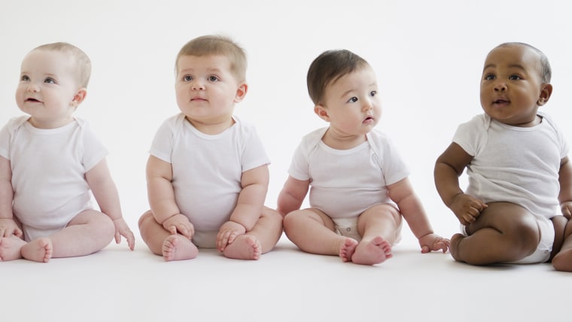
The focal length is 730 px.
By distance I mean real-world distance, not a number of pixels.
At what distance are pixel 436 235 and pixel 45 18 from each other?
7.69 feet

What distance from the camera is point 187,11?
3.70 meters

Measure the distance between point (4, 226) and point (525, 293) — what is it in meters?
1.58

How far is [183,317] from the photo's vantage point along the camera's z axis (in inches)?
62.9

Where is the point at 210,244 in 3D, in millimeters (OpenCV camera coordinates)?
(-259, 284, 2480)

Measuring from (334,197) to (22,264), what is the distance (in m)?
1.03

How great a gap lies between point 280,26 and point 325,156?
55.4 inches

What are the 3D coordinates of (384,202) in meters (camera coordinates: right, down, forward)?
(0.34, 0.14, 2.53)

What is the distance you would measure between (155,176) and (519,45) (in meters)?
1.24

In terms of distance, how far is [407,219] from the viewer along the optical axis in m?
2.47

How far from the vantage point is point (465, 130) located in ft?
7.61

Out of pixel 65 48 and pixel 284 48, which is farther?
pixel 284 48

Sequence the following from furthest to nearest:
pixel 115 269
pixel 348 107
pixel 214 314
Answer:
pixel 348 107 > pixel 115 269 > pixel 214 314

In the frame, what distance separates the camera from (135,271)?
203 cm

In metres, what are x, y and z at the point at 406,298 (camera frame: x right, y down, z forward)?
(0.29, 0.33, 1.74)

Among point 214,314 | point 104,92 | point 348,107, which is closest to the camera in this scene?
point 214,314

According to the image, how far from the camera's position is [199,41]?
2.44 metres

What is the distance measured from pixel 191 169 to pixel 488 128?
0.97m

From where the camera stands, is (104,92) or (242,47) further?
(104,92)

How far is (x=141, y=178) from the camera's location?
11.6 ft

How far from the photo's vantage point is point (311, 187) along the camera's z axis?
258 cm

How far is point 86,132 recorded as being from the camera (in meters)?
2.42
